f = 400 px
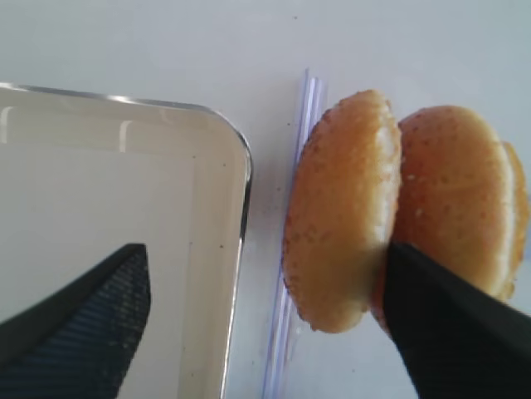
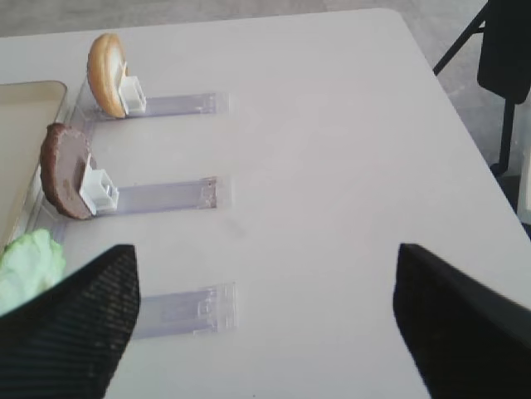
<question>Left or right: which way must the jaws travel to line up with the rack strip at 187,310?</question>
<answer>left</answer>
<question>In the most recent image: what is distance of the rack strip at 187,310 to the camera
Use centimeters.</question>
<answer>approx. 34.1cm</answer>
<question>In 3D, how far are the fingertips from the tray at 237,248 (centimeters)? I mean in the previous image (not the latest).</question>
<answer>approx. 9.6cm</answer>
